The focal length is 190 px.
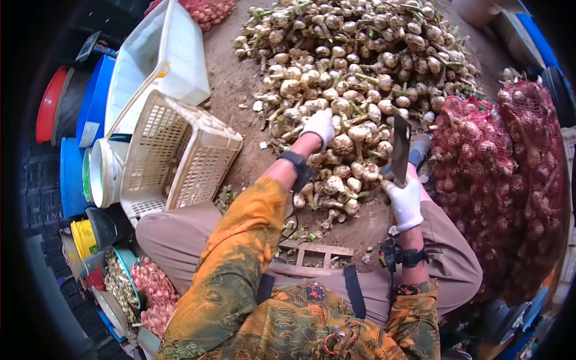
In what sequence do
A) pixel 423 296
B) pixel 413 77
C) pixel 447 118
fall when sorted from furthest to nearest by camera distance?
pixel 413 77 → pixel 447 118 → pixel 423 296

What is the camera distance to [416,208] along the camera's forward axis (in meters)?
0.30

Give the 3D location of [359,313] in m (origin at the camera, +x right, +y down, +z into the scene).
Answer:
(0.127, 0.299, 0.346)

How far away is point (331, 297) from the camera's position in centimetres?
35.9

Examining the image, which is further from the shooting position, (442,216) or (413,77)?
(413,77)

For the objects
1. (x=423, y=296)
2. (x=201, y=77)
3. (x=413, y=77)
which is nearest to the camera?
(x=423, y=296)

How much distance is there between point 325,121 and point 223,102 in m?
0.53

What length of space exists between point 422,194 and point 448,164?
0.18m

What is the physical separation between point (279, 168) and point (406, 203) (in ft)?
0.82

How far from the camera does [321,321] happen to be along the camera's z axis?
0.768 feet

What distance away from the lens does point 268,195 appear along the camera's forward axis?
12.65 inches

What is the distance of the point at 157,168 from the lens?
0.71 metres

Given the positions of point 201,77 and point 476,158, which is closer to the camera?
point 476,158

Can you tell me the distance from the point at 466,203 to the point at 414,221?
1.233 feet

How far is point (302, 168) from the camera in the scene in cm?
39.3

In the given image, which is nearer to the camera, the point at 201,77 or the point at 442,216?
the point at 442,216

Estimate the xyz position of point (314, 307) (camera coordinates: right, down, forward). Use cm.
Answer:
(1.5, 21.2, 27.3)

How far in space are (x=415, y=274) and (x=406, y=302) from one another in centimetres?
7.0

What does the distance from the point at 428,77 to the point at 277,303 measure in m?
0.79

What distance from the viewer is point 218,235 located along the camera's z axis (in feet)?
0.80

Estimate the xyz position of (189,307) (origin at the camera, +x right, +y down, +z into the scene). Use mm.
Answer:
(-123, 129, 137)

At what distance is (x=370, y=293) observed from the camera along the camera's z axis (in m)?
0.37

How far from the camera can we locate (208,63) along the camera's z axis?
2.365 ft
